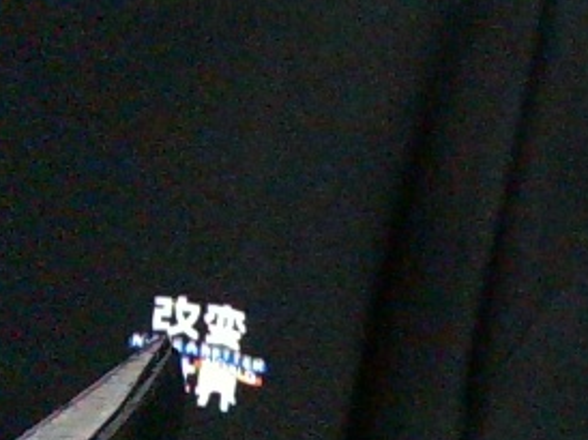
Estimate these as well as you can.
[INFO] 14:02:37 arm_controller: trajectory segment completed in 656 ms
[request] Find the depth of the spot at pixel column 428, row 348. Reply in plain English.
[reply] In this image, the depth of the spot at pixel column 428, row 348 is roughly 29.1 centimetres.
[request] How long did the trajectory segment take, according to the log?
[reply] The trajectory segment took 656 ms.
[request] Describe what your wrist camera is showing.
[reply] Dark, nearly black fabric fills the view, with a couple of long folds running down the right side. Near the bottom left there is a small, mostly white print with some blue and red lettering, and a pointed gripper tip reaches in from the lower left corner.
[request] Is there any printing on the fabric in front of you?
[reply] Yes, there is a small printed design with characters on the fabric.
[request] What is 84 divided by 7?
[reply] It's 12.
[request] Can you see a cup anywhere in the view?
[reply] No, there's no cup.
